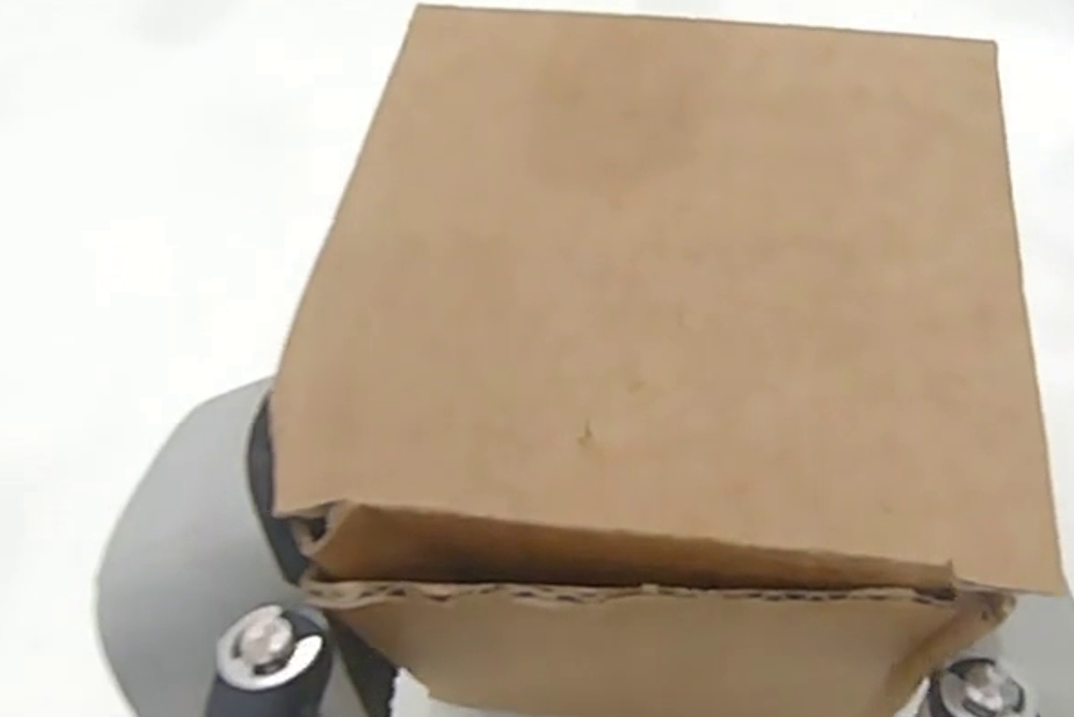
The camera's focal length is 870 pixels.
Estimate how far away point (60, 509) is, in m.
0.180
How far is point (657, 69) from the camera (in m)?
0.117
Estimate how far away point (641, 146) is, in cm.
11.1
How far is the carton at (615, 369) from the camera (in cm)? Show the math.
Real size ≈ 8.2 cm
Edge pixels: (285, 347), (1039, 398)
Size in pixels = √((1039 - 285)² + (398 - 347)²) = 756 px
Distance from the camera = focal length × real size / size in pixels = 870 × 8.2 / 756 = 9.4 cm
